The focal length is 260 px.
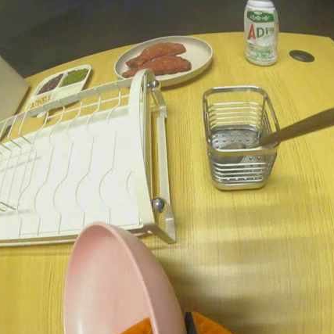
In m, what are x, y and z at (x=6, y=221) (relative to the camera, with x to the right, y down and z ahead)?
(-0.267, 0.088, 0.357)

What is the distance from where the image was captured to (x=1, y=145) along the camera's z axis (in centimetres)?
45.0

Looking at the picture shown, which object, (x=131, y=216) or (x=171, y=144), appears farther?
(x=171, y=144)

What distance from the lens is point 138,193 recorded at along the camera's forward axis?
21.6 cm

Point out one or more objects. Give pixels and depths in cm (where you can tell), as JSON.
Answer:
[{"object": "wooden table", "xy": [332, 237], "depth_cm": 24.2}, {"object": "pink plate", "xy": [112, 292]}, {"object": "spoon", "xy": [293, 131], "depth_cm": 19.0}, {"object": "white wire dish rack", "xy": [60, 167]}, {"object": "small white bottle", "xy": [261, 26]}, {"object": "metal wire basket", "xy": [238, 137]}]

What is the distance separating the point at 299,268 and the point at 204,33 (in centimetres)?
62.8

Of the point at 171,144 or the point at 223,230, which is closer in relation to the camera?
the point at 223,230

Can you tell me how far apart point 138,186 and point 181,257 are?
0.12 metres

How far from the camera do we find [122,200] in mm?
323

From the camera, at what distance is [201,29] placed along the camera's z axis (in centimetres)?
56.5

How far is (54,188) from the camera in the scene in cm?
36.4

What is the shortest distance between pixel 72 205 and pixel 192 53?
0.41 metres

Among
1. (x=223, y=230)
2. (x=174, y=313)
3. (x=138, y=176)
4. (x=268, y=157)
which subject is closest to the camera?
(x=174, y=313)

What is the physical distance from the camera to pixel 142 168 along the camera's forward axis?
0.22 m

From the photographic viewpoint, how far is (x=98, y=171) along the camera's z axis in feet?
1.19

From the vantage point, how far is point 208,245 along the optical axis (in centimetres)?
27.6

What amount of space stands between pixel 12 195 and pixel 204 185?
318 millimetres

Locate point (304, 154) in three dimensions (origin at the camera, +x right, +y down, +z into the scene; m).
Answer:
(0.182, -0.027, 0.311)
